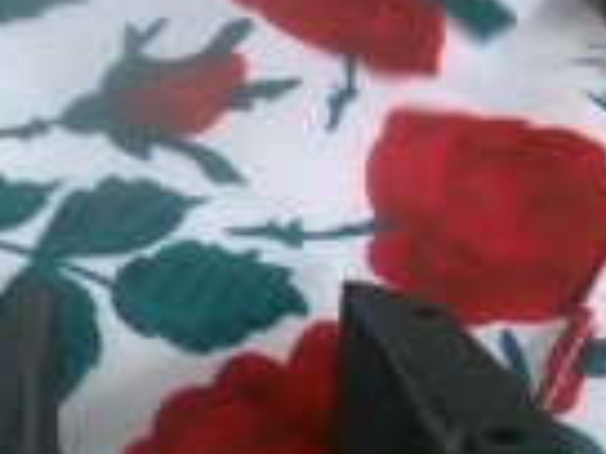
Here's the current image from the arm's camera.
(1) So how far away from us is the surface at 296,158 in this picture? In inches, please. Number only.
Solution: 5.4
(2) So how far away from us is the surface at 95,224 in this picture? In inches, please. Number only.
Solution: 4.8
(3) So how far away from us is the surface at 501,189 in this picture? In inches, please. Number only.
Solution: 5.7
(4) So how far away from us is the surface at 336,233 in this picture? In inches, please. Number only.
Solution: 5.1
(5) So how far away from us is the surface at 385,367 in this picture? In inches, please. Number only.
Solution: 3.4
